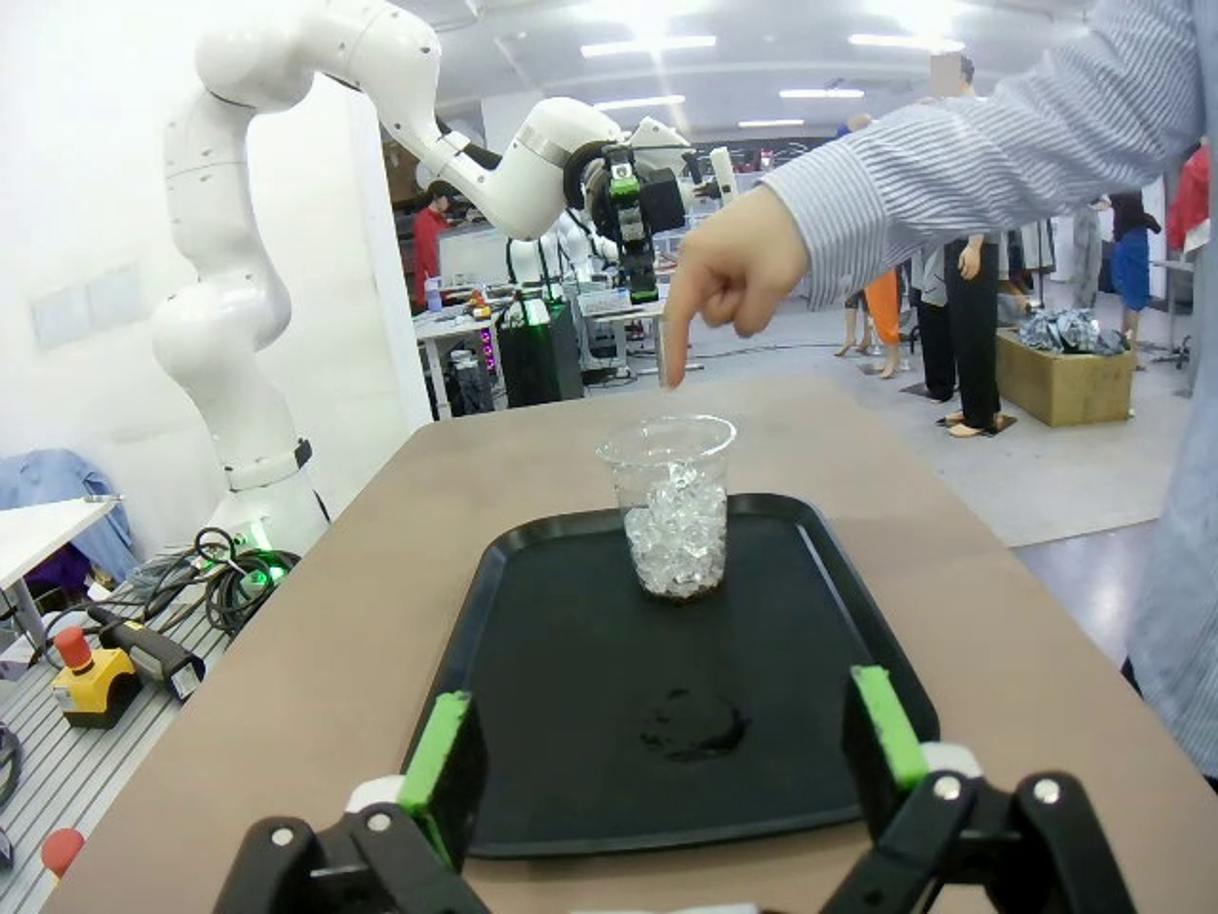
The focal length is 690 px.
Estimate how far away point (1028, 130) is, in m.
0.34
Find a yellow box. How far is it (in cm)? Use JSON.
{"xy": [1059, 389], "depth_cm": 278.2}
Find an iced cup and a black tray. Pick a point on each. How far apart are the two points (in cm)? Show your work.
Iced cup: at (667, 461), depth ≈ 40.6 cm
Black tray: at (649, 722), depth ≈ 33.4 cm
Gap in the image plane ≈ 13.3 cm
Depth gap = 40.6 − 33.4 = 7.2 cm
Straight-line distance = √(gap in the image plane² + depth gap²) = √(13.3² + 7.2²) = 15.1 cm
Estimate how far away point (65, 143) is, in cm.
161.4
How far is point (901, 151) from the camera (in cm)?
36.6
